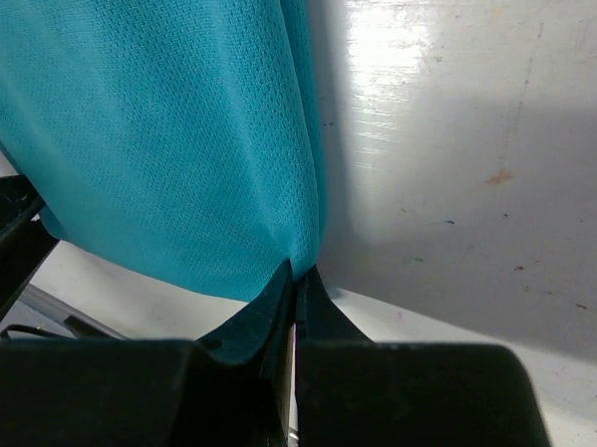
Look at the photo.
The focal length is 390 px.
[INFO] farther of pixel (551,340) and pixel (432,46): Pixel (551,340).
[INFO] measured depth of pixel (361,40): 82 mm.
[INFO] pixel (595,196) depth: 76 mm.
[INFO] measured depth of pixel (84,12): 110 mm.
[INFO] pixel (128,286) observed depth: 273 mm.
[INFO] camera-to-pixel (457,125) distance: 82 mm.
